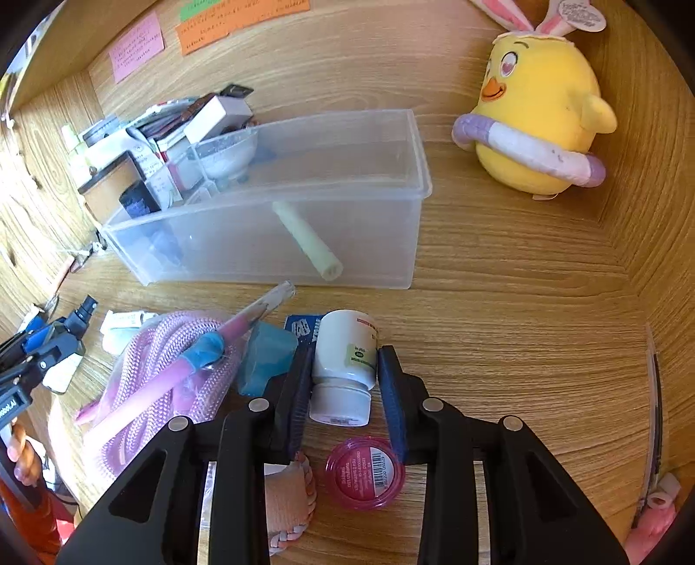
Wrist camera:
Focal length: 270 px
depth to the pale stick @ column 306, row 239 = 0.145m
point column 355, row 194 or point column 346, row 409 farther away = Point column 355, row 194
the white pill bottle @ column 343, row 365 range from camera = 0.099m
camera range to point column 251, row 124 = 0.310m
